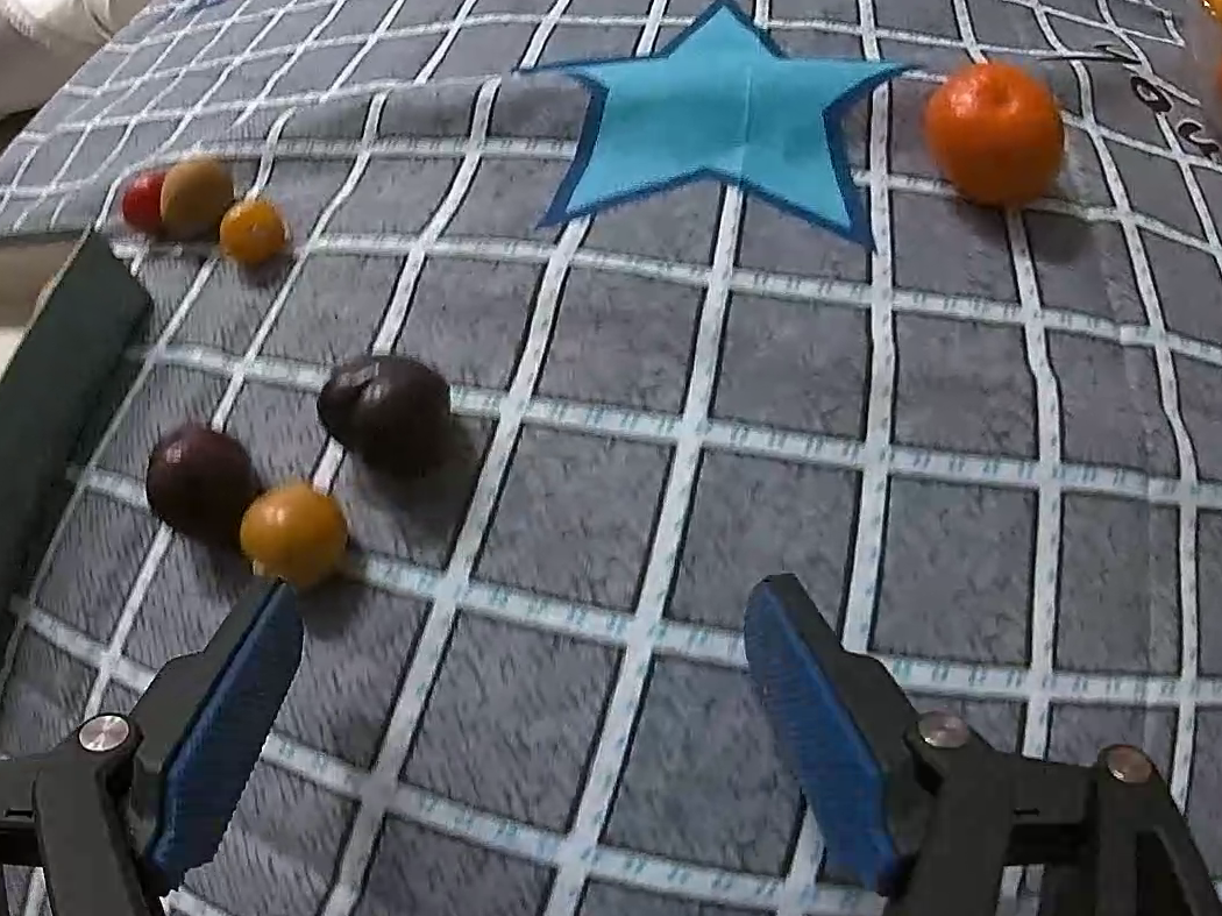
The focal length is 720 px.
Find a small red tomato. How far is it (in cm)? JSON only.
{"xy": [141, 203], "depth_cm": 21.9}
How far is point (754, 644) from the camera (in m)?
0.108
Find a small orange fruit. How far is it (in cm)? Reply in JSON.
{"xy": [994, 123], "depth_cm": 13.8}
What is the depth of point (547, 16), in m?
0.247
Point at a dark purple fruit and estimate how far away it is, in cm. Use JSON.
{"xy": [386, 407], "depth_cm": 14.1}
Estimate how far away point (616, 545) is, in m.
0.137
